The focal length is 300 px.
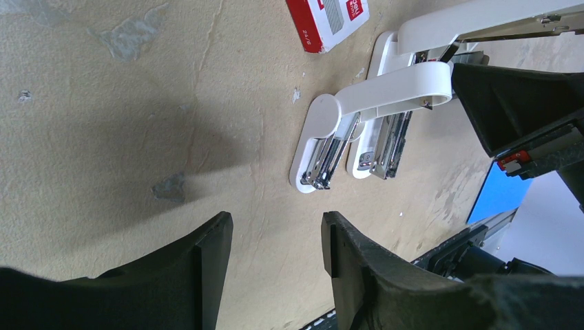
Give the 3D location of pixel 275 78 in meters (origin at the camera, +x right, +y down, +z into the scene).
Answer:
(-0.011, -0.048, 0.159)

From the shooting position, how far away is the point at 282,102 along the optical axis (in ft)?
0.554

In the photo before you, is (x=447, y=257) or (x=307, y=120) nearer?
(x=307, y=120)

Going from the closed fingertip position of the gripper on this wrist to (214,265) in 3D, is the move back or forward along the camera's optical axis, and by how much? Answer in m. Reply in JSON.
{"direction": "back", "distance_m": 0.037}

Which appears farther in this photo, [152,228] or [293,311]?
[293,311]

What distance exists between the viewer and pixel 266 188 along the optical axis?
0.187m

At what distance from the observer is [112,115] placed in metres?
0.119

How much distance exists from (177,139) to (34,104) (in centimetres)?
5.2

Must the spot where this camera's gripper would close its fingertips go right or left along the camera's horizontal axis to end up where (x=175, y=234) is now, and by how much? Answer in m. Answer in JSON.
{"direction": "left", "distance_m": 0.058}

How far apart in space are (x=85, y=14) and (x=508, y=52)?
15.68 inches

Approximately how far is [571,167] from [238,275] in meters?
0.228

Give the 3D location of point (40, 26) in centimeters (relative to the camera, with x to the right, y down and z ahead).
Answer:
(-8.4, -4.7, 9.7)

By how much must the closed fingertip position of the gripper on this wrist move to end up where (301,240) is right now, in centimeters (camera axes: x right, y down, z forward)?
(1.2, 3.2, 8.3)

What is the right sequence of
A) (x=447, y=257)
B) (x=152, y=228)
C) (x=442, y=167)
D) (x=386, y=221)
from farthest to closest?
(x=447, y=257)
(x=442, y=167)
(x=386, y=221)
(x=152, y=228)

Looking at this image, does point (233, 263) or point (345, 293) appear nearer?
point (345, 293)

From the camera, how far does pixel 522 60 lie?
1.208ft

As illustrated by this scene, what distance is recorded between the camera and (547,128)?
186 mm

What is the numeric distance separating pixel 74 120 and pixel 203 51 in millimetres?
58

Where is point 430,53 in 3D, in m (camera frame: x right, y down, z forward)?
(0.079, -0.068, 0.173)

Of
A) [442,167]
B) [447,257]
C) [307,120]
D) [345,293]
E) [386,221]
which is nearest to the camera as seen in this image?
[345,293]

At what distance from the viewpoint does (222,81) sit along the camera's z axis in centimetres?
14.2

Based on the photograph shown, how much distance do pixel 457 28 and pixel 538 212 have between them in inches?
27.52

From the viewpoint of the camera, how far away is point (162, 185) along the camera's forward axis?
14.4 centimetres

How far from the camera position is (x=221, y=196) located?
16.8 cm

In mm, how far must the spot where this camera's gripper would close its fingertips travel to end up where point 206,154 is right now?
50

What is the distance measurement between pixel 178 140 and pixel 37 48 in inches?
2.31

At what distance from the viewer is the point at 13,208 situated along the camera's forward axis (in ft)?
0.365
